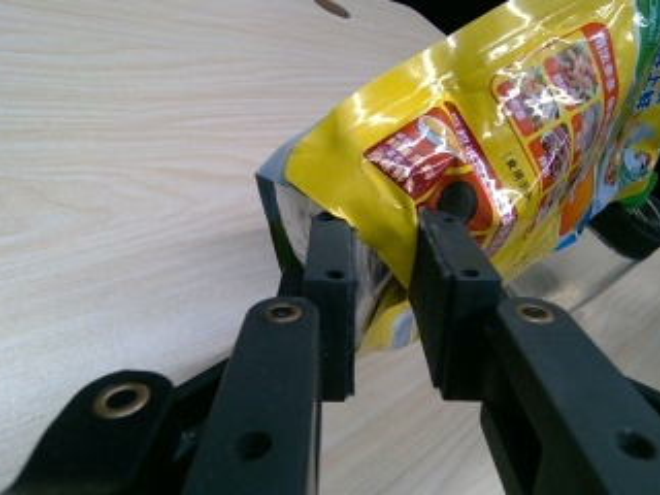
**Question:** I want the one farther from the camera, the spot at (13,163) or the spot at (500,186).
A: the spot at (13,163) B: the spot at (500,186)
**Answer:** A

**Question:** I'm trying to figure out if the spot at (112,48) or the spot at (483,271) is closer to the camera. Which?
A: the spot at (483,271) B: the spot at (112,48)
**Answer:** A

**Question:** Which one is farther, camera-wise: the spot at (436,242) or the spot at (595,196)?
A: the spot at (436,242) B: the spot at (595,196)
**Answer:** B

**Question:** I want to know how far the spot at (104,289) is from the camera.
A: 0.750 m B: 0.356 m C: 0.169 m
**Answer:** C

